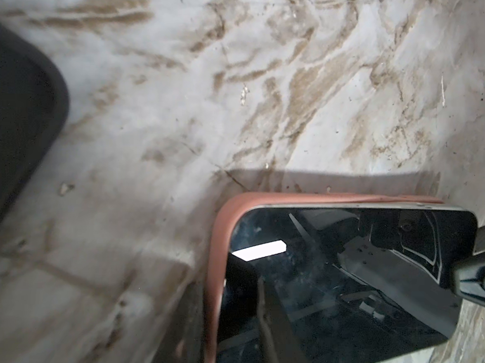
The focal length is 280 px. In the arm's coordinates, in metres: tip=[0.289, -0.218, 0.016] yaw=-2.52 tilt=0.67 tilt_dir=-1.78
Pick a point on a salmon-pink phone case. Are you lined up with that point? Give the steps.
Salmon-pink phone case: at (215, 246)
Where the gripper would land if lowered straight down: (231, 303)
Gap right in the image: about -0.004 m
Gap up in the image: about 0.018 m
Image right, in the arm's axes = (cos(yaw), sin(yaw)) = (cos(-2.52), sin(-2.52)) = (-0.813, -0.582)
Image up, in the arm's axes = (-sin(yaw), cos(yaw)) = (0.582, -0.813)
Move = gap right * image right + gap up * image up = -0.004 * (-0.813, -0.582) + 0.018 * (0.582, -0.813) = (0.014, -0.012) m
New position = tip + move = (0.289, -0.218) + (0.014, -0.012) = (0.303, -0.230) m
Distance to move = sqrt(0.014^2 + (-0.012)^2) = 0.018 m
Lined up (within 0.02 m)? 0.018 < 0.02, so yes
